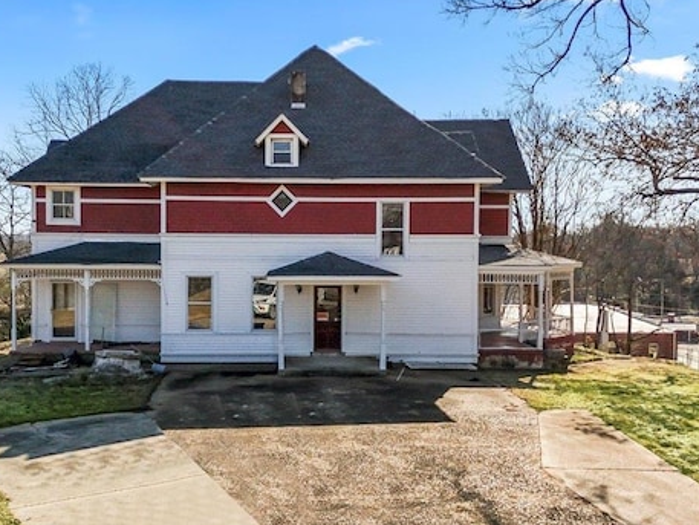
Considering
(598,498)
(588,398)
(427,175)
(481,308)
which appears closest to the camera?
(598,498)

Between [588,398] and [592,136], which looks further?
[592,136]

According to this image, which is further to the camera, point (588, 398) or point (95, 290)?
point (95, 290)

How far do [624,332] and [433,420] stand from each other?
20823 millimetres

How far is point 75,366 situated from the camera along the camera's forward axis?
52.5ft

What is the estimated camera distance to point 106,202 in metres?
18.5

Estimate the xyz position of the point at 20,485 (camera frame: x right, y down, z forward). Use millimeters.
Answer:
(-4421, 3005, 7534)

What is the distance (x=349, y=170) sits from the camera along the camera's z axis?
16973mm

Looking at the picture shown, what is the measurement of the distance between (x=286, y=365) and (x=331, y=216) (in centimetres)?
445

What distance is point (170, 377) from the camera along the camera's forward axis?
15.2 meters

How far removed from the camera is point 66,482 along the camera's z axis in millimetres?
7747

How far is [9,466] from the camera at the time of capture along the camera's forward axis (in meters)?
8.27

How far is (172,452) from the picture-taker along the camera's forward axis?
9195 millimetres

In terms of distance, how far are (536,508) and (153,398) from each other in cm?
850

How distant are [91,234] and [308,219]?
24.0 ft

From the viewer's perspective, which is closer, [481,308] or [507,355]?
[507,355]

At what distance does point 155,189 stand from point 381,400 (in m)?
10.6

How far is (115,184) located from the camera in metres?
18.2

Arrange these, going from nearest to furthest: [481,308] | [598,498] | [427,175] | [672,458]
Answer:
1. [598,498]
2. [672,458]
3. [427,175]
4. [481,308]

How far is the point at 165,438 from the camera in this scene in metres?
9.93

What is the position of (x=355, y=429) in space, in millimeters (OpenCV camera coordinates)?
(99, 3080, 10892)

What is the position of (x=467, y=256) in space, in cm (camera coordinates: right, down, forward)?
(338, -18, 1735)

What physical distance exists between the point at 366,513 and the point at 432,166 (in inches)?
464
